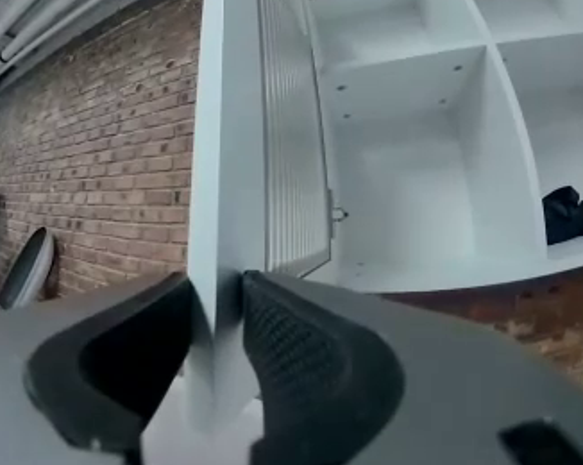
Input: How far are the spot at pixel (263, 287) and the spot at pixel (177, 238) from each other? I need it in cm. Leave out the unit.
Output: 76.3
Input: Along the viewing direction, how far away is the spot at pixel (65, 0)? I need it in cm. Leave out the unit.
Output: 70.4
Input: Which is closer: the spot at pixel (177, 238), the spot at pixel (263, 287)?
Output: spot at pixel (263, 287)
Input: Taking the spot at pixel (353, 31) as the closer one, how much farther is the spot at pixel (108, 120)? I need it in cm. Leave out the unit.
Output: 31.5
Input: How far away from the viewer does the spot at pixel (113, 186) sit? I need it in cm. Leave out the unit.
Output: 86.7
